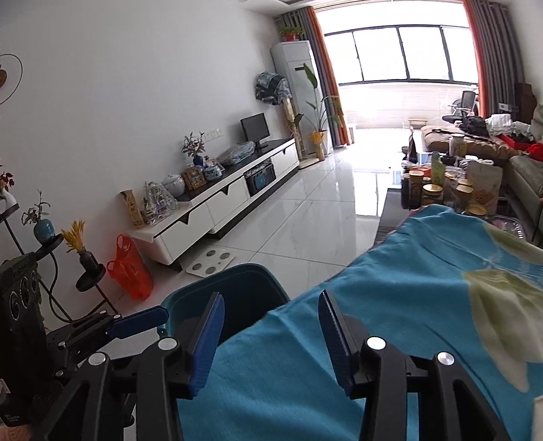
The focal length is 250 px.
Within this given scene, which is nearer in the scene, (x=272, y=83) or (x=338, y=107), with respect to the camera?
(x=272, y=83)

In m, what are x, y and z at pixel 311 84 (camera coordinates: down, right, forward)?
(-1.656, 0.482, 2.622)

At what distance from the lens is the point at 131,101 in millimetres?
1355

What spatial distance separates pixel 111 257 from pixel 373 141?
346.2 centimetres

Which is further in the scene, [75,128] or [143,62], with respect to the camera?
[143,62]

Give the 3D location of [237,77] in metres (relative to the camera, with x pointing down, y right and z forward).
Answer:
(-1.480, -0.346, 2.209)

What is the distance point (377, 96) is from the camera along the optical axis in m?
3.597

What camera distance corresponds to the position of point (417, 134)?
3.109 metres

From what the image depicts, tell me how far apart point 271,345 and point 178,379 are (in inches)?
5.52

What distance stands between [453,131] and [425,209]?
2.255m

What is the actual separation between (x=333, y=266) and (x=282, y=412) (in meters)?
1.145

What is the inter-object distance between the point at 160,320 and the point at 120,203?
1527 millimetres

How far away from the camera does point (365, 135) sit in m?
3.625

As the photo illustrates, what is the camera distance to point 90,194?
1.201 m

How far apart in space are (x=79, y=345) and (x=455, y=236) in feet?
1.252

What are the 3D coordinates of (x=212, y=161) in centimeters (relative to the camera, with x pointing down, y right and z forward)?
(-49.2, -48.3, 193.7)

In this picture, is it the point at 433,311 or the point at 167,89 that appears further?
the point at 167,89

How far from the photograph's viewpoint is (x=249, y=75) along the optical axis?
236.0cm

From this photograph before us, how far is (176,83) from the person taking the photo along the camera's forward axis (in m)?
1.639

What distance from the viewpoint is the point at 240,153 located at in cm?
211.8

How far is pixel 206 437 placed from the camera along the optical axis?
11.7 cm

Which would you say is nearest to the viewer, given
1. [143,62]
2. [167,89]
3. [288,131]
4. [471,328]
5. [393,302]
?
[471,328]

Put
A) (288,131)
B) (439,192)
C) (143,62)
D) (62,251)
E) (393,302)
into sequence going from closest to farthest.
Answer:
(393,302) → (439,192) → (62,251) → (143,62) → (288,131)
